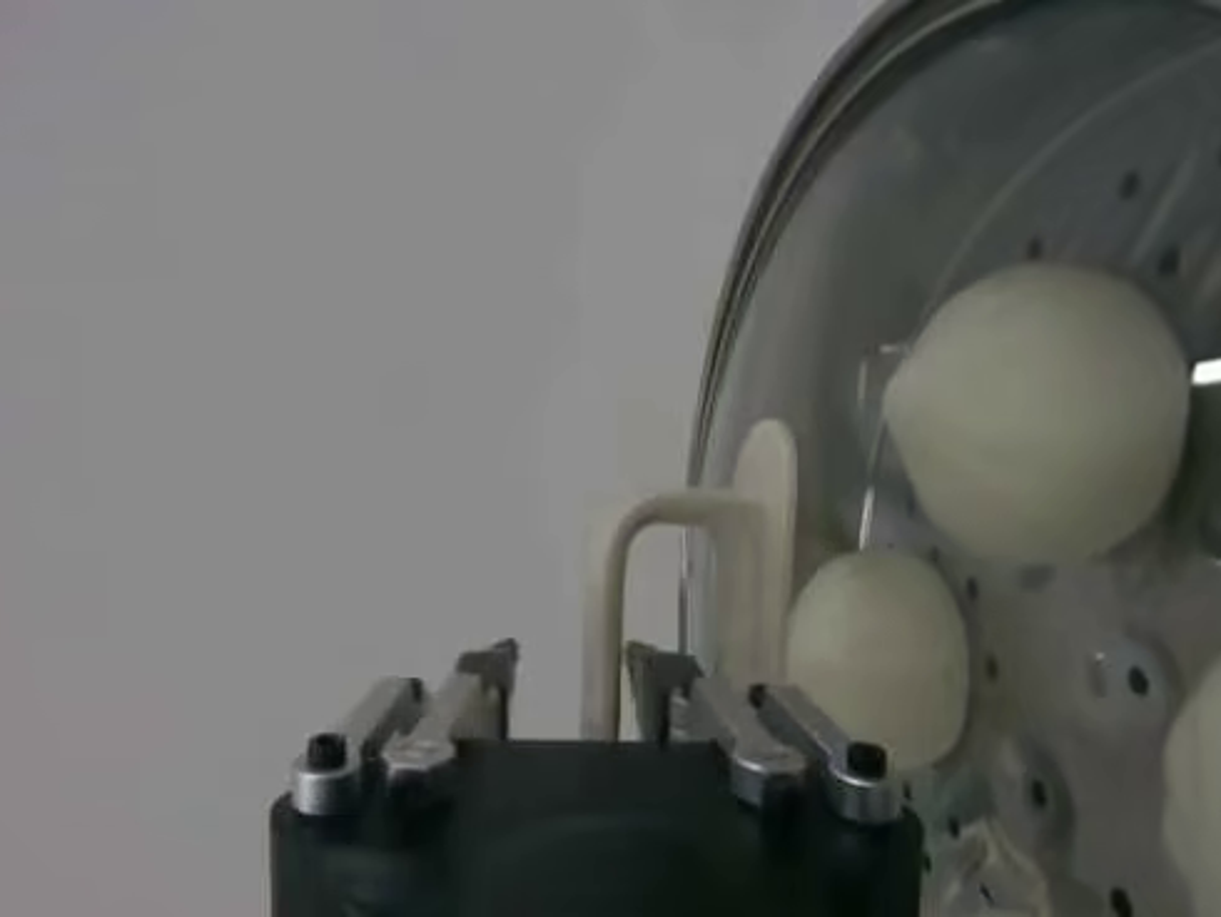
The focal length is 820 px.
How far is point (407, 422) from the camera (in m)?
0.503
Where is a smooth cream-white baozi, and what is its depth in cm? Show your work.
Position in the image: (1040, 389)
Endpoints: (978, 282), (1110, 548)
Span in pixels = √((1110 − 978)² + (548 − 282)²) = 297 px
Actual span ≈ 7.3 cm
Depth = focal length × actual span / span in pixels = 820 × 7.3 / 297 = 20.2 cm
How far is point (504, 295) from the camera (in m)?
0.511
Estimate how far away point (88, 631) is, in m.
0.478
